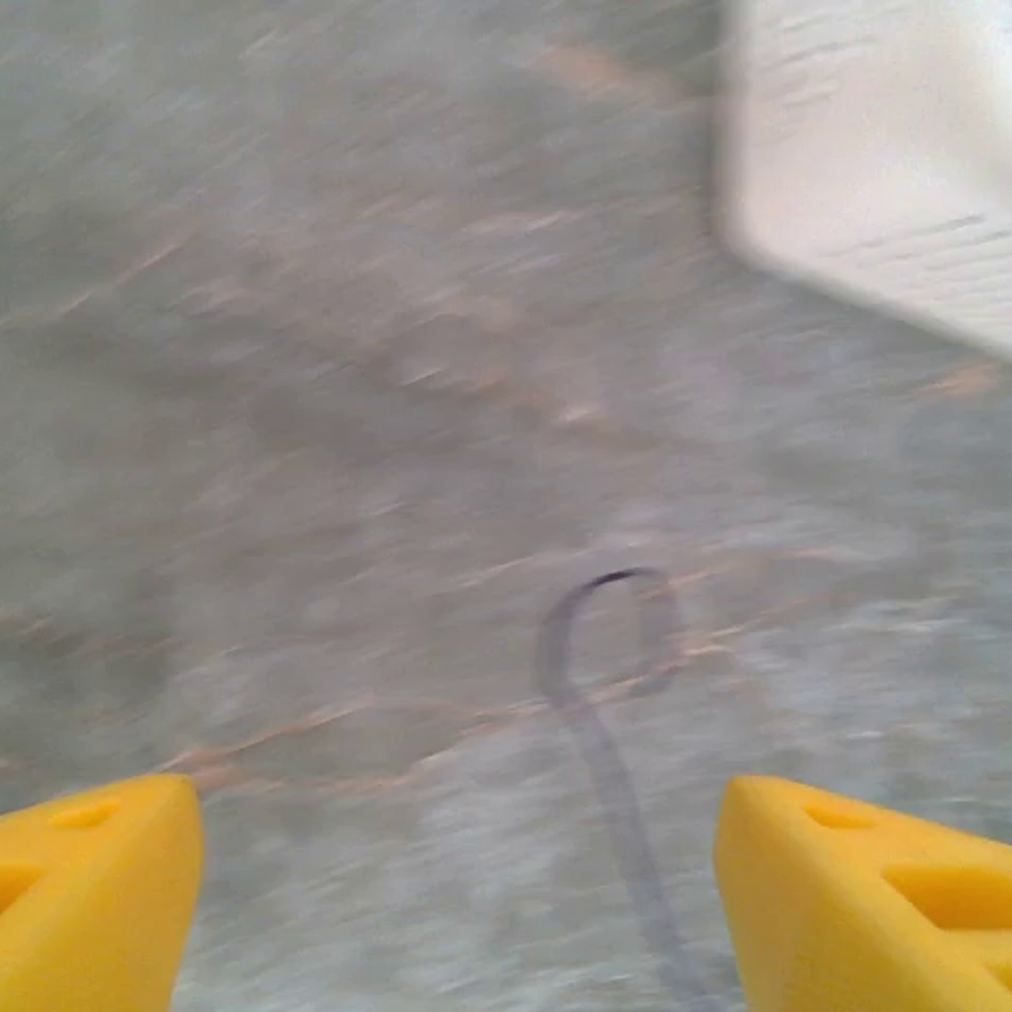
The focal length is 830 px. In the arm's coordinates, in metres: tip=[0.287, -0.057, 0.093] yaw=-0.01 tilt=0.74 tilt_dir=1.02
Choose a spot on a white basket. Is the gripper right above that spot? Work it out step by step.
White basket: at (928, 152)
Where the gripper would land: (284, 737)
Error right in the image ≈ 0.109 m
Error up in the image ≈ 0.114 m
Image right, in the arm's axes = (cos(yaw), sin(yaw)) = (cos(-0.01), sin(-0.01)) = (1.000, -0.010)
Image up, in the arm's axes = (-sin(yaw), cos(yaw)) = (0.010, 1.000)
Move = error right × image right + error up × image up = 0.109 × (1.000, -0.010) + 0.114 × (0.010, 1.000) = (0.110, 0.113) m
Goal = tip + move = (0.287, -0.057) + (0.110, 0.113) = (0.397, 0.056) m
Length of the move = √(0.110² + 0.113²) = 0.158 m
Lined up (within 0.02 m)? 0.158 ≥ 0.02, so no
